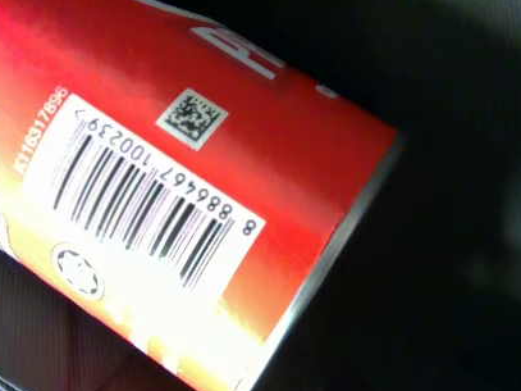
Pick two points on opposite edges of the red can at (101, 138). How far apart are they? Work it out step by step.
Actual span ≈ 5.5 cm
Opposite edges: (24, 265), (181, 11)
Span in pixels = √((181 − 24)² + (265 − 11)²) = 299 px
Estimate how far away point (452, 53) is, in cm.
9.6
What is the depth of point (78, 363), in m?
0.090
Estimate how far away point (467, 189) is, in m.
0.109
